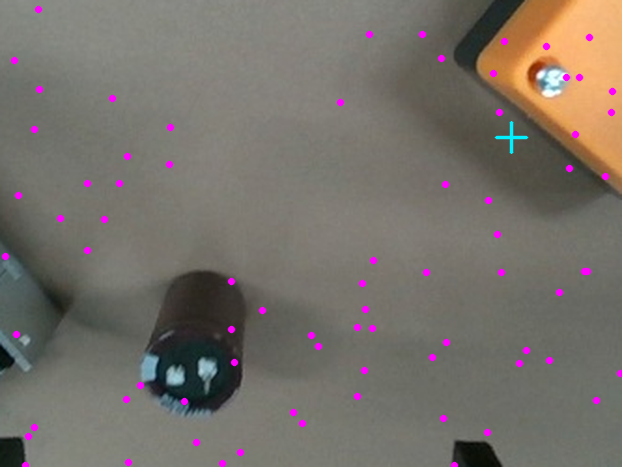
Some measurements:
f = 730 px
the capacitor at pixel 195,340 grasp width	1.1 inches
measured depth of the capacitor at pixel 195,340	8.3 inches
